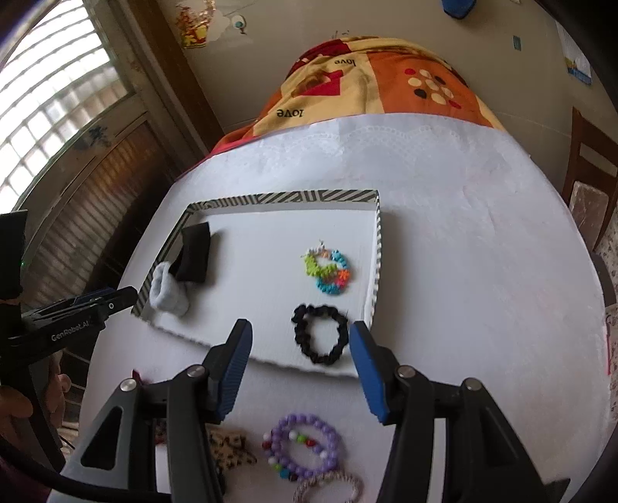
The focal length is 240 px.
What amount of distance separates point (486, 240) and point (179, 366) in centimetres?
43.5

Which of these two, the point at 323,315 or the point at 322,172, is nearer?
the point at 323,315

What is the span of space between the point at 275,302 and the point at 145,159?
0.584 m

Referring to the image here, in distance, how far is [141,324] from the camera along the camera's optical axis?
0.316 meters

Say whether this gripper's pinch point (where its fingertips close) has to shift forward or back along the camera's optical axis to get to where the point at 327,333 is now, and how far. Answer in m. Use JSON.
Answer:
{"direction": "forward", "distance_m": 0.108}

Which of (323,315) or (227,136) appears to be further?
(227,136)

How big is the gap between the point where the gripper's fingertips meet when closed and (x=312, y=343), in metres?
0.116

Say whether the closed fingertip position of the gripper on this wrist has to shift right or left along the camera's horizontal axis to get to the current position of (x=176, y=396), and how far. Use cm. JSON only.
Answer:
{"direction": "left", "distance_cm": 4.1}

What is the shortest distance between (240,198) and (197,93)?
22.94 inches

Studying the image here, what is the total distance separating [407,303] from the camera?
232mm

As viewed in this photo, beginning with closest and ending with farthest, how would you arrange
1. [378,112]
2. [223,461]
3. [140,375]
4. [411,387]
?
[411,387] < [223,461] < [140,375] < [378,112]

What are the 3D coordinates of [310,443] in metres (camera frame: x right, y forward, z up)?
(0.011, 0.172, -0.165)

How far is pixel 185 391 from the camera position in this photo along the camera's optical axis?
6.4cm

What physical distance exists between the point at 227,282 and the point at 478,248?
33.8 cm

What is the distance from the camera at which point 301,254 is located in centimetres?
30.6

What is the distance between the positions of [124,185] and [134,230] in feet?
0.414

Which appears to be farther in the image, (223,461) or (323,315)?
(323,315)

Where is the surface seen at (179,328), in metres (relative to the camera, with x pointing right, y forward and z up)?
(-0.165, 0.291, -0.089)

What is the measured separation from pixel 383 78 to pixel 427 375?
1.812ft

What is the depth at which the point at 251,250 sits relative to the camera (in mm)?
333

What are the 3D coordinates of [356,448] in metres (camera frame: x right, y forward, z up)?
(0.053, 0.165, -0.169)

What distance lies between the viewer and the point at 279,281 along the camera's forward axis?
29.1 cm

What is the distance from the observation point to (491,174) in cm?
26.9

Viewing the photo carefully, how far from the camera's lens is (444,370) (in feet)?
0.597

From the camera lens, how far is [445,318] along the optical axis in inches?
8.25

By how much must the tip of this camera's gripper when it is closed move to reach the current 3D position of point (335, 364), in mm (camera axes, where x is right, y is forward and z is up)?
(34, 83, -60)

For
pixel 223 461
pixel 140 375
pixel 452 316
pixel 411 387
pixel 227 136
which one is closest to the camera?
pixel 411 387
